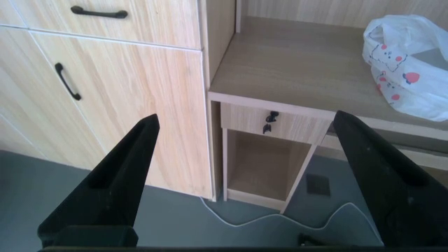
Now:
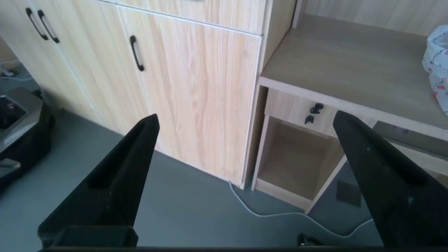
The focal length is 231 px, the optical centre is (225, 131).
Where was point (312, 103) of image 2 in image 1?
[267, 112]
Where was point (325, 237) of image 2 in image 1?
[303, 233]
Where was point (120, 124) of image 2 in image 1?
[68, 156]
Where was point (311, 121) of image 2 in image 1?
[269, 129]
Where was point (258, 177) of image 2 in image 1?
[228, 188]
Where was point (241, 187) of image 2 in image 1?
[214, 200]
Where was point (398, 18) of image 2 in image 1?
[335, 13]
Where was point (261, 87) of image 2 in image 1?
[212, 102]
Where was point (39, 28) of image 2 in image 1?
out of view
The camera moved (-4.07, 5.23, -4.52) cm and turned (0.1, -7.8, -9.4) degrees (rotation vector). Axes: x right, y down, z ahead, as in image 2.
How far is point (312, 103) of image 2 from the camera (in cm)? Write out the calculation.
In image 1: (267, 112)
Lens distortion: small
Corrected for the turn = (267, 112) rotated by (-0.1, 7.8, 9.4) degrees = (303, 122)
Disparity in y = 122 - 103 = 19 px
Pixels from centre = 122 - 131 = -9 px
Depth = (focal length · move down - pixels from centre · move ahead) / disparity = (231 · 5.23 - (-9) · (-4.52)) / 19 = (1208.13 - 40.68) / 19 = 1167.45 / 19 = 61.4 cm
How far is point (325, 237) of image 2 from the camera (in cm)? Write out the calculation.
In image 1: (303, 233)
Lens distortion: small
Corrected for the turn = (303, 233) rotated by (-0.1, 7.8, 9.4) degrees = (321, 254)
Disparity in y = 254 - 237 = 17 px
Pixels from centre = 254 - 131 = 123 px
Depth = (focal length · move down - pixels from centre · move ahead) / disparity = (231 · 5.23 - 123 · (-4.52)) / 17 = (1208.13 - (-555.96)) / 17 = 1764.09 / 17 = 103.8 cm
